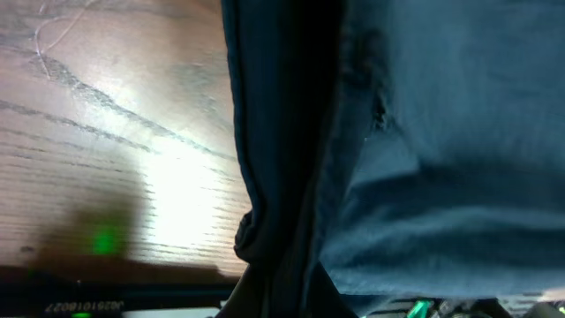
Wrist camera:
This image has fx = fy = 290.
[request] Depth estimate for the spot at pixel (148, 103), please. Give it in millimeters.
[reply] 175 mm
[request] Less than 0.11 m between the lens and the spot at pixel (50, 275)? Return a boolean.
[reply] false
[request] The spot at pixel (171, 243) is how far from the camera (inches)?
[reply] 8.9 in
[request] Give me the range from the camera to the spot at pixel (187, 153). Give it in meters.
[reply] 0.197 m
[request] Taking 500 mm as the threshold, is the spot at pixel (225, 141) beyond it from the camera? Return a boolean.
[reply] false
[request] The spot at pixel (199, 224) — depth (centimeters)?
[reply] 22.8 cm
